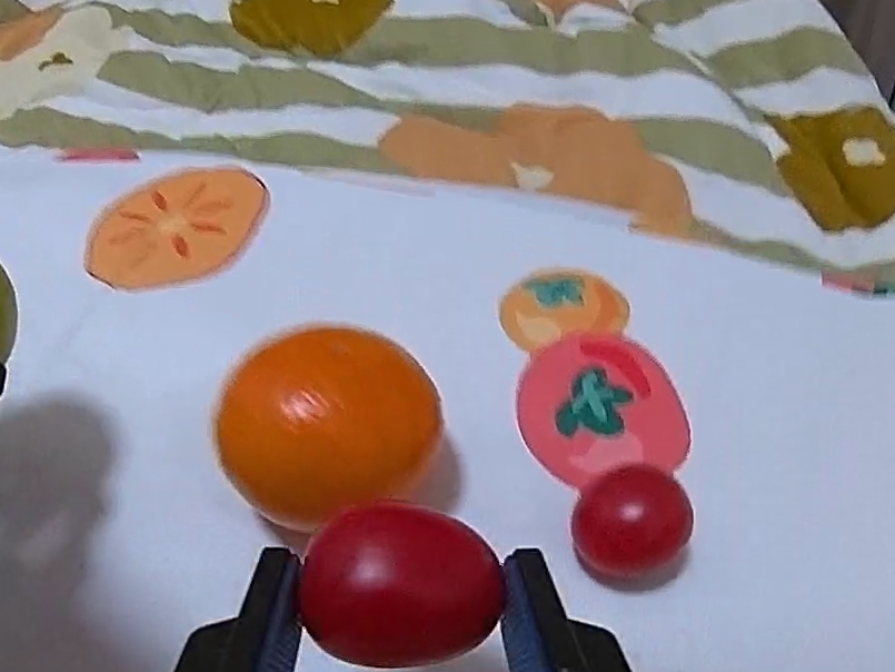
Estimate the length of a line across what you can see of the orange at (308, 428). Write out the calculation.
True span ~ 5.9 cm
Endpoints: (219, 462), (431, 382)
Apparent span = sqrt((431 - 219)**2 + (462 - 382)**2) = 227 px
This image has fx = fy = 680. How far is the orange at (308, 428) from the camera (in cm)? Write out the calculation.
Depth = focal length * true span / apparent span = 680 * 5.9 / 227 = 17.7 cm
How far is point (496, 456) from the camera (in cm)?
20.8
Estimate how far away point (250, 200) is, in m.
0.29
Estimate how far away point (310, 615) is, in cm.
11.1
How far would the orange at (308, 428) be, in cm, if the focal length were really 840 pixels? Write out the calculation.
Depth = focal length * true span / apparent span = 840 * 5.9 / 227 = 21.8 cm
